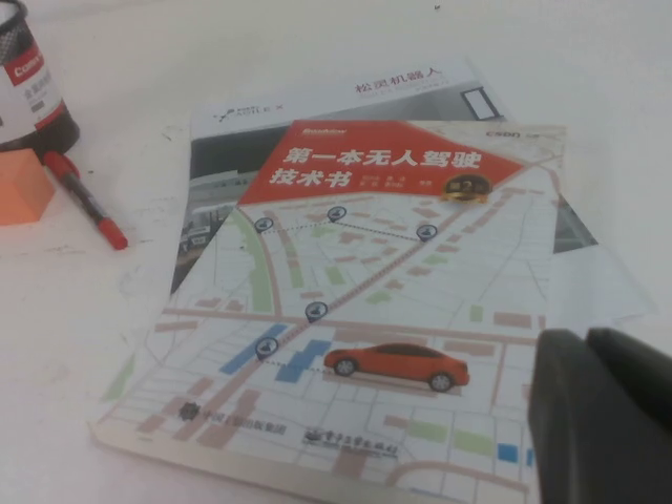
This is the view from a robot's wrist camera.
<question>How far back from the lens is the spot at (250, 119) (millimetres)?</question>
<answer>~451 millimeters</answer>
<question>Estimate the distance between the camera and the spot at (403, 434). Answer in millimetres.</question>
<answer>~223 millimeters</answer>
<question>Kindly provide the distance between the spot at (250, 119) and the spot at (498, 218). Answer in millimetres.</question>
<answer>~215 millimeters</answer>
<question>Is it the case that the spot at (201, 355) is closer to the camera than the spot at (581, 83)?</question>
<answer>yep</answer>
<question>Distance from camera to the spot at (498, 218): does it exceed 400 millimeters?</question>
<answer>nope</answer>
